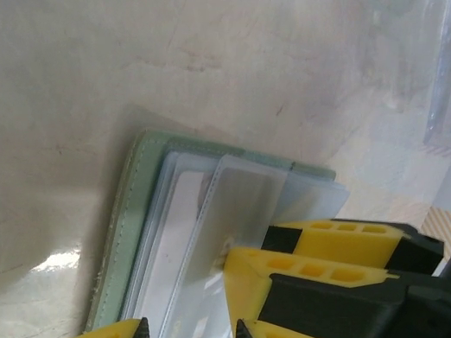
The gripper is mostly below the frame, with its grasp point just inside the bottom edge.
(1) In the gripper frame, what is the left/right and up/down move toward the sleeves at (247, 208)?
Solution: right by 2.5 cm, then up by 0.6 cm
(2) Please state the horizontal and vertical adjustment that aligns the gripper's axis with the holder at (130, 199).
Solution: left by 1.9 cm, then up by 3.0 cm
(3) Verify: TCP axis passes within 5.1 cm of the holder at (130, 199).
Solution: yes
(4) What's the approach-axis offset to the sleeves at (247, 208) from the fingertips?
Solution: ~6.8 cm
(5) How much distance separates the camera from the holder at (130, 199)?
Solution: ~10.3 cm
